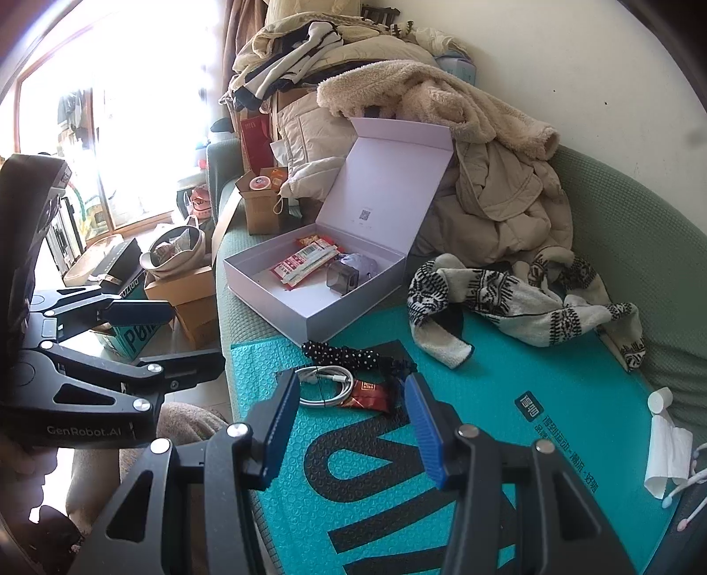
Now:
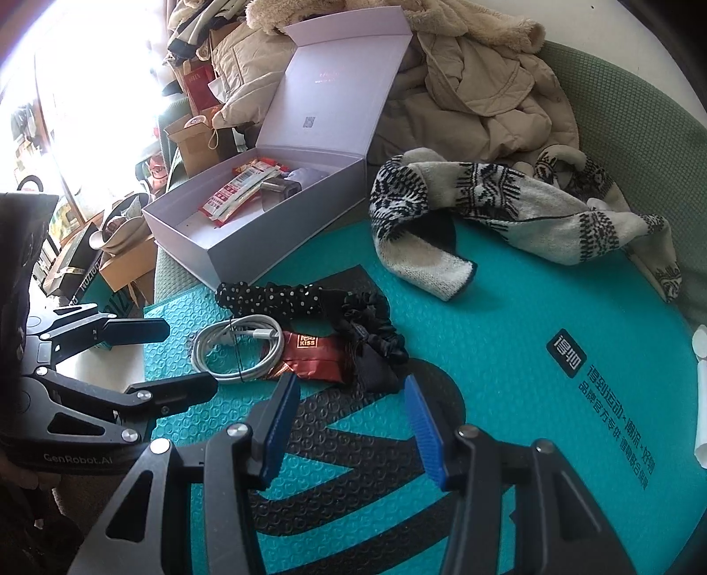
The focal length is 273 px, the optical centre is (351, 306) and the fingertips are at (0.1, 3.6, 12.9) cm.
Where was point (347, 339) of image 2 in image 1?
[391, 386]
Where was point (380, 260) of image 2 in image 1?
[413, 339]
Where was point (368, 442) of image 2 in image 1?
[401, 447]
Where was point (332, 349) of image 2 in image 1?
[383, 391]
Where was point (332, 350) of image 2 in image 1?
[383, 392]
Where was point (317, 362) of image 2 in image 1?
[374, 399]
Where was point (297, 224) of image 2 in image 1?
[357, 303]
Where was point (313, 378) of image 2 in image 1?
[371, 408]
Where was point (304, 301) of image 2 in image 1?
[367, 361]
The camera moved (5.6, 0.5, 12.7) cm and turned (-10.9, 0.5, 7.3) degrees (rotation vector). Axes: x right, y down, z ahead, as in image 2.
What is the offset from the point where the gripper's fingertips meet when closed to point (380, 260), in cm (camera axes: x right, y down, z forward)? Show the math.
Same point in image 1: (413, 339)
Lens distortion: small
Corrected for the turn = (413, 339) rotated by (10.9, -0.5, -7.3) degrees = (411, 279)
Disparity in x = 411 − 380 = 31 px
Pixels from centre = 411 − 351 = 60 px
Depth = (focal length × move right − pixels from centre × move ahead) / disparity = (273 × 5.6 − 60 × 12.7) / 31 = (1528.8 − 762) / 31 = 766.8 / 31 = 24.7 cm
Right of the camera = (x − centre x) × depth / focal length = (380 − 351) × 24.7 / 273 = 2.6 cm
Down from the camera = (y − centre y) × depth / focal length = (260 − 306) × 24.7 / 273 = -4.2 cm
Offset = (right, down, depth) − fingertips = (2.6, -4.2, 24.7) − (0.1, 3.6, 12.9) = (2.5, -7.8, 11.8) cm
Would the fingertips close on that exact spot? no
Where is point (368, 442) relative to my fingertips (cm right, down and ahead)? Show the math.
Same point in image 1: (401, 447)
Lens distortion: too large to triangulate
Depth ≈ 15.7 cm
Right of the camera ≈ 1.1 cm
Down from the camera ≈ 8.6 cm
Offset = (right, down, depth) − fingertips = (1.1, 8.6, 15.7) − (0.1, 3.6, 12.9) = (1.0, 5.0, 2.8) cm
Would the fingertips close on that exact spot? no
